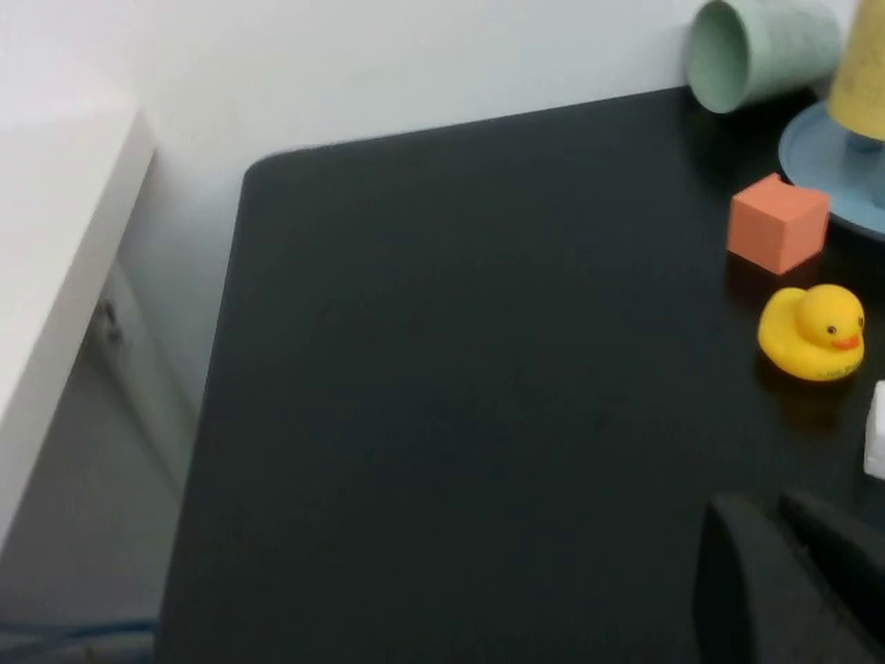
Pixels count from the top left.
the orange cube located at (777, 223) aperture needed: 0.062 metres.
the orange cube located at (777, 223) depth: 0.483 metres.
camera-to-yellow rubber duck located at (815, 334) distance: 0.418 metres.
